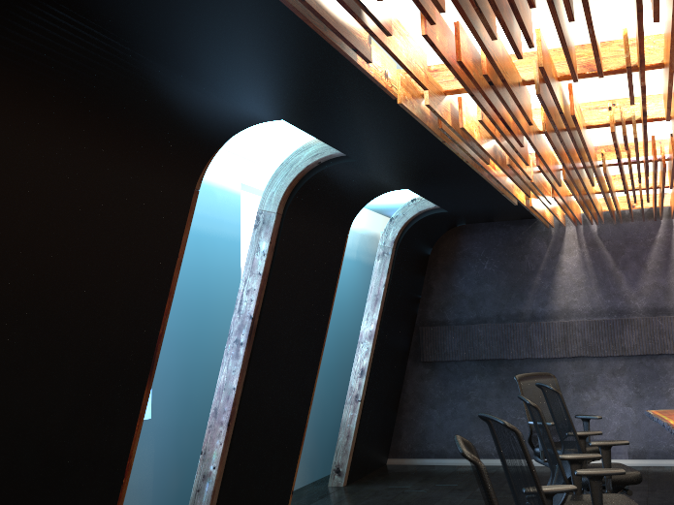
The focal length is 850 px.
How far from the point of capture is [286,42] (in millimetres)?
4043

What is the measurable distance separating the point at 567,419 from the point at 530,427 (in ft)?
5.72

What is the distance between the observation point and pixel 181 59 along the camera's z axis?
14.0 feet

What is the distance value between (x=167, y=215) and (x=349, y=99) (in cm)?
139

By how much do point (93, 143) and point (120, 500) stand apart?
95.7 inches

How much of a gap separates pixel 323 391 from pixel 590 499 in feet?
18.5

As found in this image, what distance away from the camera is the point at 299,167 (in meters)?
6.93

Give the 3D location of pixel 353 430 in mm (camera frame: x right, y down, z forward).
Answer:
(195, 2009, 10049)

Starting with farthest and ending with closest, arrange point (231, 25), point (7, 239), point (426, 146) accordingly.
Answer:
point (426, 146), point (7, 239), point (231, 25)

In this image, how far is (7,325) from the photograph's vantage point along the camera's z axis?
4353mm

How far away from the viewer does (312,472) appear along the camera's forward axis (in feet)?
34.3

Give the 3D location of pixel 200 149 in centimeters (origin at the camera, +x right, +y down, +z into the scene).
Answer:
(-88, -66, 548)

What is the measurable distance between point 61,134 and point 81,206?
47 centimetres

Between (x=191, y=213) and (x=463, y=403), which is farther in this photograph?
(x=463, y=403)

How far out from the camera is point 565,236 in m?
11.0

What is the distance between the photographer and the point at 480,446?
11.2 meters

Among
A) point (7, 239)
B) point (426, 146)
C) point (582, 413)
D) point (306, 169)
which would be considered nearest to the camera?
point (7, 239)

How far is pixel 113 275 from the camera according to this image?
507 cm

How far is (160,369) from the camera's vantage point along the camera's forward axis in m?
7.45

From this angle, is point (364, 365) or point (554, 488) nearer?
point (554, 488)

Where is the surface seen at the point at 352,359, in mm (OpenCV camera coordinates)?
(220, 1450, 12036)

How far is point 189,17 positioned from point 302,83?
3.68ft

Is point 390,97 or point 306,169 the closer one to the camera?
point 390,97
